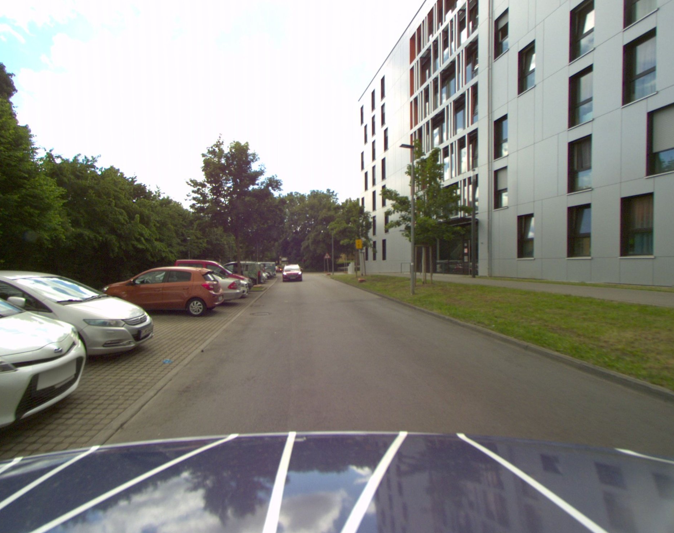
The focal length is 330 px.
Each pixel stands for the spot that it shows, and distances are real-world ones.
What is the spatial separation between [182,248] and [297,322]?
904 inches

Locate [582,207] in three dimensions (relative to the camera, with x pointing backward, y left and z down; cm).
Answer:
(-1558, -1021, -248)

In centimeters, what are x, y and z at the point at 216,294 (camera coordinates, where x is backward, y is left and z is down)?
(-992, 388, 88)

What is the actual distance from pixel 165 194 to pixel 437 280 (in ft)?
83.2

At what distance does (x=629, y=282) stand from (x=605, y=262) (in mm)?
1084

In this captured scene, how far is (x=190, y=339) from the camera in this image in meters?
7.07

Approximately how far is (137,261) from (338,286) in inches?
588

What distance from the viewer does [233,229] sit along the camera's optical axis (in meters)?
19.0

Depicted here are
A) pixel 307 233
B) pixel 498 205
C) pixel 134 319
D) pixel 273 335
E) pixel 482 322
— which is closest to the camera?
pixel 134 319

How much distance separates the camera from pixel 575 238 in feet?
52.1

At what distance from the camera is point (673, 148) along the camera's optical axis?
41.4ft

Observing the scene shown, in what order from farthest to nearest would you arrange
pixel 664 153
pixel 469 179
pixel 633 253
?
pixel 469 179
pixel 633 253
pixel 664 153

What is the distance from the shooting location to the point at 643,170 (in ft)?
43.4

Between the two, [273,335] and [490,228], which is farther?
[490,228]

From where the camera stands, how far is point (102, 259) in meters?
18.6

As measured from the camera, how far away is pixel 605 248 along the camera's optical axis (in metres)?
14.4

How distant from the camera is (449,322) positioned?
28.9 ft

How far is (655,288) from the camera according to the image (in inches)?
508

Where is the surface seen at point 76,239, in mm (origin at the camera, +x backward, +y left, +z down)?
(-14702, 13039, -1362)

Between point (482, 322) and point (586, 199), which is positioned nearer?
point (482, 322)

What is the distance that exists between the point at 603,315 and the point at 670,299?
3230 mm

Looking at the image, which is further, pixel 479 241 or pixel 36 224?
pixel 479 241

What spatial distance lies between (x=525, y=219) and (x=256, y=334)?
1634 centimetres
